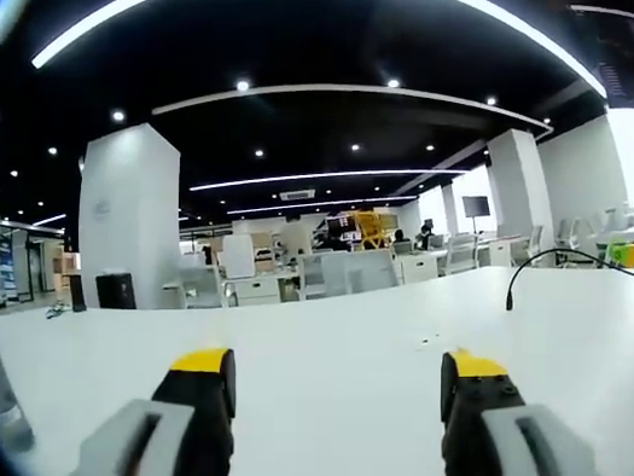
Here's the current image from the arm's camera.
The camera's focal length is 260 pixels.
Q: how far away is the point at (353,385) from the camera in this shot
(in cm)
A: It's 30.3 cm away.
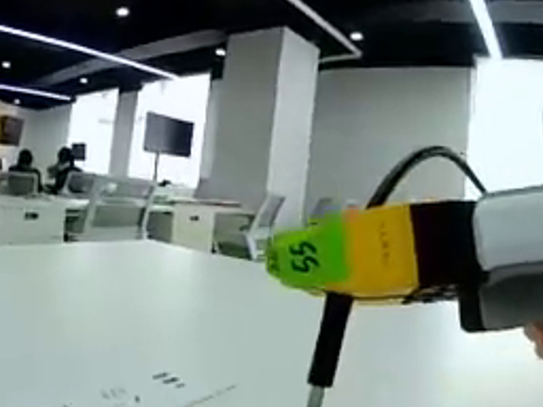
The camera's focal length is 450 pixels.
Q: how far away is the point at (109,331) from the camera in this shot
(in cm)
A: It's 36.3 cm away.
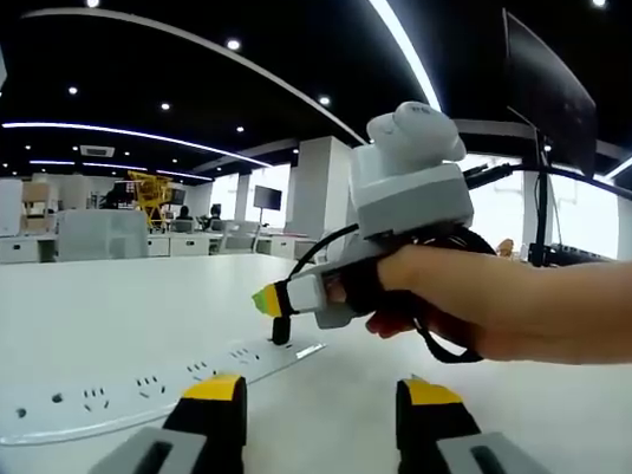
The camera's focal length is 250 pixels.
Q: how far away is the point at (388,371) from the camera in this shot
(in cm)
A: It's 18.0 cm away.
